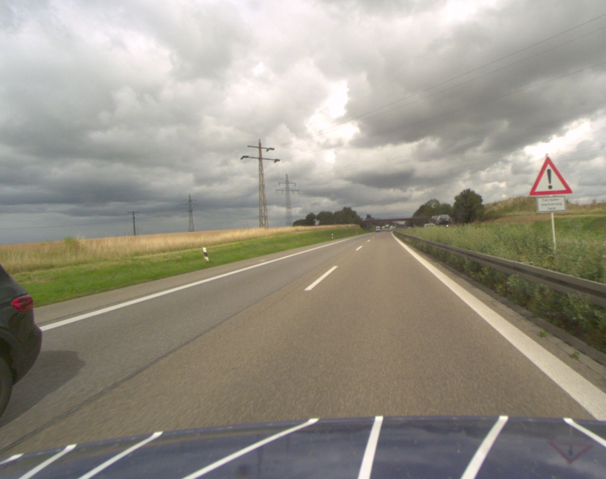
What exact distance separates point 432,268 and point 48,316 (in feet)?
39.4

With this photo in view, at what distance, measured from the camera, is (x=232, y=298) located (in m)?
9.91

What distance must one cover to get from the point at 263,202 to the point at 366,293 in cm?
5193

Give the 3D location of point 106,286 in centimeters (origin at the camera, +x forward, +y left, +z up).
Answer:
(1335, 600, -148)

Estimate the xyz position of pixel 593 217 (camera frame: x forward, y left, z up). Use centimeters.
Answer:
(3042, -2782, 204)

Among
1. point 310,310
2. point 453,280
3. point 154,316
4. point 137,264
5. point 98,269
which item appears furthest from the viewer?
point 137,264

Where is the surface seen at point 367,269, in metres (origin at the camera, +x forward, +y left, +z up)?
(14.58, -2.65, -1.21)

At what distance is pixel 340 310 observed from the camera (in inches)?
299

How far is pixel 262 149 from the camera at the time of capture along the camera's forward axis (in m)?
60.6

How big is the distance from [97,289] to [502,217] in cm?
6516

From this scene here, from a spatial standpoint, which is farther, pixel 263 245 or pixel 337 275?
pixel 263 245

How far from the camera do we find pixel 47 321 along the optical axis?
4174mm

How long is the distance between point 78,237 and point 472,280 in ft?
77.5

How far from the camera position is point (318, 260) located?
19797 millimetres

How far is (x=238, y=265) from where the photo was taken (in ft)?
65.1

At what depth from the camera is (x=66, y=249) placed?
23.8 meters

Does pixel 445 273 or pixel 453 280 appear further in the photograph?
pixel 445 273

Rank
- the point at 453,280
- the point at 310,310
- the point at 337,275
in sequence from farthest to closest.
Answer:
1. the point at 337,275
2. the point at 453,280
3. the point at 310,310

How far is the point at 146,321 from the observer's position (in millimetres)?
8092

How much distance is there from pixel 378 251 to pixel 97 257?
1525 centimetres

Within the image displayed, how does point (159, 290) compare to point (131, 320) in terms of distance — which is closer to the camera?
point (131, 320)

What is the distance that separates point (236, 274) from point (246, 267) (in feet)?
9.55

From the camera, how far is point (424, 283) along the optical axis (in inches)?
405
